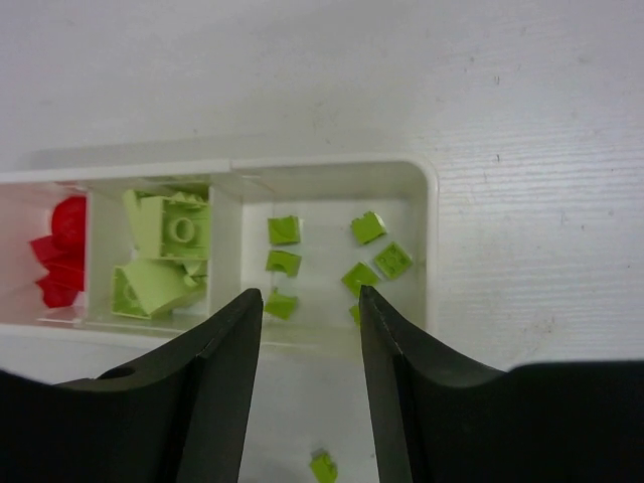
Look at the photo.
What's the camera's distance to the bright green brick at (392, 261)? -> About 22.5 cm.
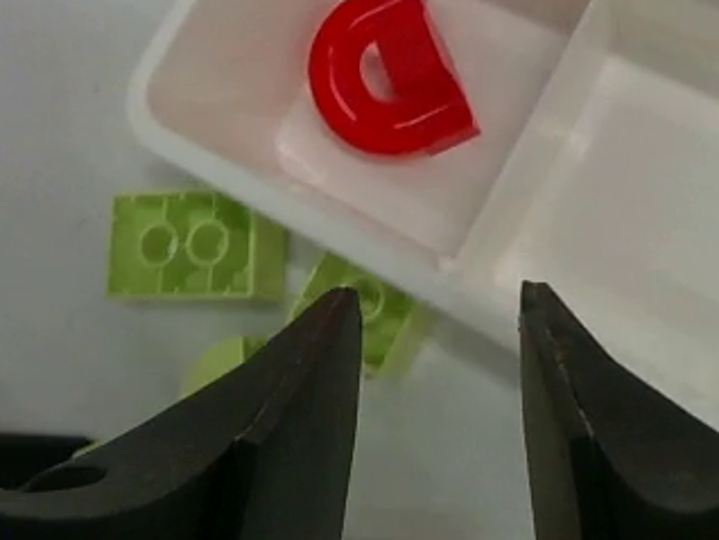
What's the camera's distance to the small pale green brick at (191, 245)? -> About 25.6 cm.
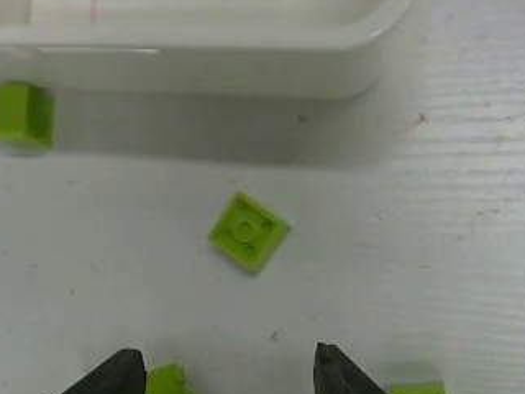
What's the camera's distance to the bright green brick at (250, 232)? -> About 17.8 cm.
